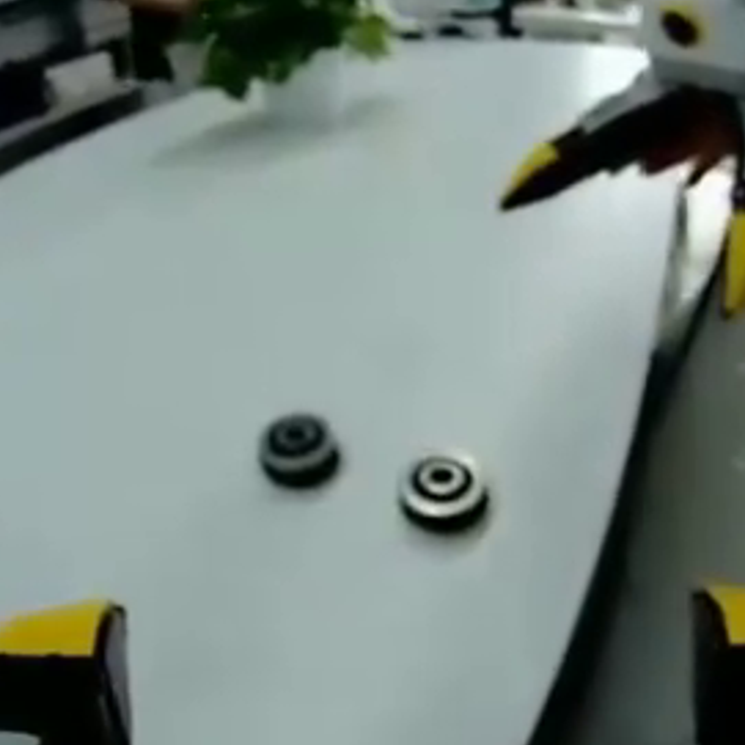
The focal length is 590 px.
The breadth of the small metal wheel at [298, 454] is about 0.043m.
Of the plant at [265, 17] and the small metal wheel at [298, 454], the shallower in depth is the small metal wheel.
